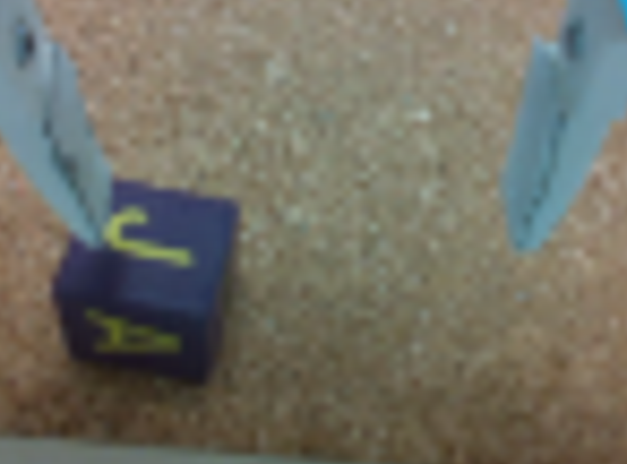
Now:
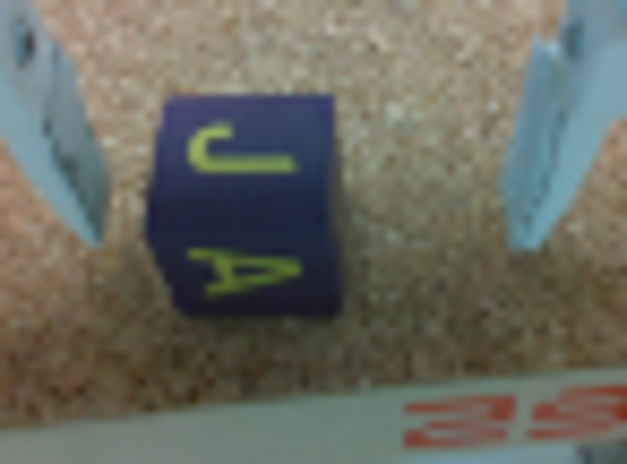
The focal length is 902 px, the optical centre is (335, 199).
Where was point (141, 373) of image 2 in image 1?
[25, 401]
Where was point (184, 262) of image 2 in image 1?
[82, 320]
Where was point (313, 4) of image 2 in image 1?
[250, 99]
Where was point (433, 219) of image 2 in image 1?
[305, 316]
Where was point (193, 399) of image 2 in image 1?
[64, 431]
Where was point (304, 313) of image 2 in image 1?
[176, 377]
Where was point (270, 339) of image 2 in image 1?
[142, 393]
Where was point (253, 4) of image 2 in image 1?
[198, 87]
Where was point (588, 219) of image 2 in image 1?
[428, 343]
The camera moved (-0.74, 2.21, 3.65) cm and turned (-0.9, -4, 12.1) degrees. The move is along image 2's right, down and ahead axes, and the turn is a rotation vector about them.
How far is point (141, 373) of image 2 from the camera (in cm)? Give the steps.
Match in image 1: (25, 401)
Lens distortion: small
Without the rotation = (25, 401) rotated by (0.9, 4, -12.1) degrees = (141, 435)
Parallax in y = 435 − 373 = 62 px
Pixels from centre = 435 − 199 = 236 px
Depth = (focal length × move down − pixels from centre × move ahead) ÷ parallax = (902 × 2.21 − 236 × 3.65) ÷ 62 = (1993.42 − 861.4) ÷ 62 = 1132.02 ÷ 62 = 18.3 cm
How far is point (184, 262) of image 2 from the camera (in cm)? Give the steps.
Match in image 1: (82, 320)
Lens distortion: small
Without the rotation = (82, 320) rotated by (0.9, 4, -12.1) degrees = (178, 347)
Parallax in y = 347 − 262 = 85 px
Pixels from centre = 347 − 199 = 148 px
Depth = (focal length × move down − pixels from centre × move ahead) ÷ parallax = (902 × 2.21 − 148 × 3.65) ÷ 85 = (1993.42 − 540.2) ÷ 85 = 1453.22 ÷ 85 = 17.1 cm
